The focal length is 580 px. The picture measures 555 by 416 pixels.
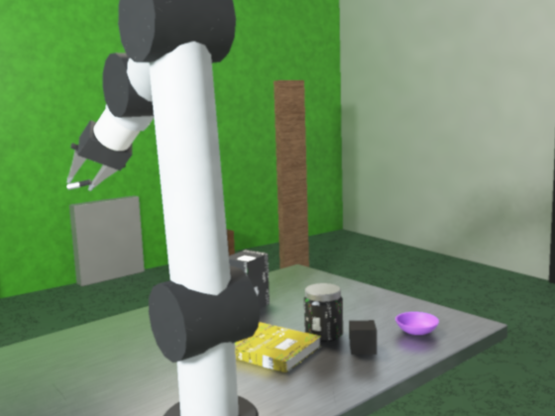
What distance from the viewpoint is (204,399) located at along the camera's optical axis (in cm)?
75.1

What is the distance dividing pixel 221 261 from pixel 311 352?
0.402 metres

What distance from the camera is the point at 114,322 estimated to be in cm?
124.0

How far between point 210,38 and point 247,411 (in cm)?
50.4

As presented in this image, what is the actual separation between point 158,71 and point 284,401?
530 millimetres

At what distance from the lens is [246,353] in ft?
3.383

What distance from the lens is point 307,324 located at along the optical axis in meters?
1.114

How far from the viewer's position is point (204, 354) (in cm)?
74.0

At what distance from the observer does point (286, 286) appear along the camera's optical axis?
1.437 metres

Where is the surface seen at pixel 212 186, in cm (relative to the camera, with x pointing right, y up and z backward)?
(-8.2, 2.7, -72.2)

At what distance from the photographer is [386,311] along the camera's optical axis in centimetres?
125.2

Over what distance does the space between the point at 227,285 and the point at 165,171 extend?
0.550 feet

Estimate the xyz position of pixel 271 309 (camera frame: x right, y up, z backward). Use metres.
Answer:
(-0.015, -0.226, -1.286)

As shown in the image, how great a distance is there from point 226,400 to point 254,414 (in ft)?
0.188

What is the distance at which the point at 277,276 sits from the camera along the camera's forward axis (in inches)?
59.79

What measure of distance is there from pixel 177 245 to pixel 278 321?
1.785 feet

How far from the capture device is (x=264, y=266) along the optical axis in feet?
4.232

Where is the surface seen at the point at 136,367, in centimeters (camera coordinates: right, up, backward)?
(-25.1, -28.4, -102.4)
